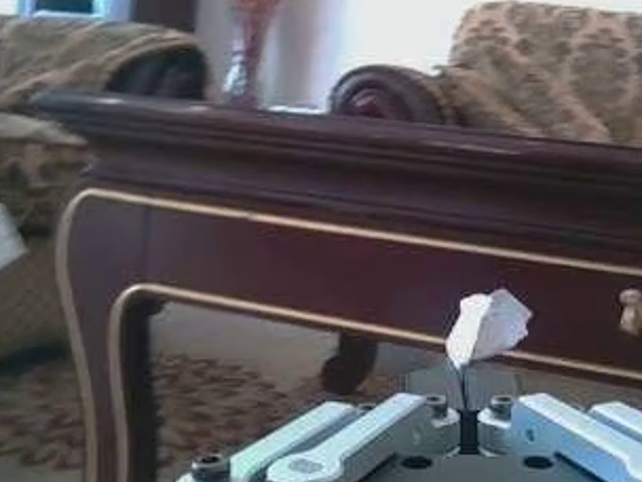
[request] Is point <400, 9> less than 1 m away from where the picture was taken?
[reply] no
[request] which of point <227, 56> and point <119, 368> does the camera see from farther away
Reply in plain English.
[reply] Point <227, 56> is more distant.
[request] farther from camera: point <389, 70> than point <106, 43>?
[reply] yes
[request] Give an estimate of the distance between point <106, 43> and point <119, 368>. Reply in plain English.
[reply] The distance is about 0.96 m.
[request] is point <450, 258> more distant from the lens than point <360, 356>
[reply] no
